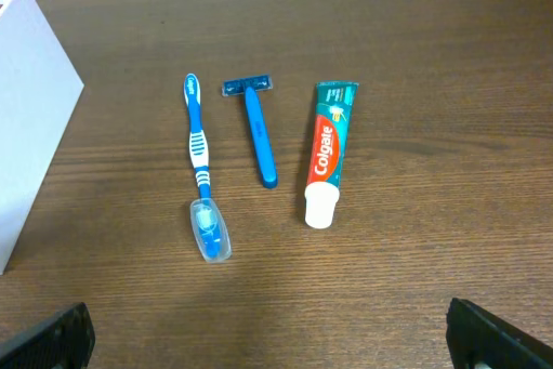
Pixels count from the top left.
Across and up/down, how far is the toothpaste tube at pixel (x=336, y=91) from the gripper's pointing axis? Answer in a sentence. In the gripper's frame, pointing the fingers straight at the toothpaste tube at pixel (x=336, y=91) calls for a shift of 6.0 cm right and 2.8 cm up.
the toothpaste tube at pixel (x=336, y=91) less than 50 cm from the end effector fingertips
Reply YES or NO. YES
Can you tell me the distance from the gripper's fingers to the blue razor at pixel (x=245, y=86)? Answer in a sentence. The distance from the fingertips to the blue razor at pixel (x=245, y=86) is 24.3 cm.
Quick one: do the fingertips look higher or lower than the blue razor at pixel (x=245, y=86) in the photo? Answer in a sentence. In the photo, the fingertips appear lower than the blue razor at pixel (x=245, y=86).
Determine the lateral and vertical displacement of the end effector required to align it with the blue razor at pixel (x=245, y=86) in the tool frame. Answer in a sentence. To center the blue razor at pixel (x=245, y=86) on the tool axis, the gripper moves 1.4 cm left and 3.0 cm up.
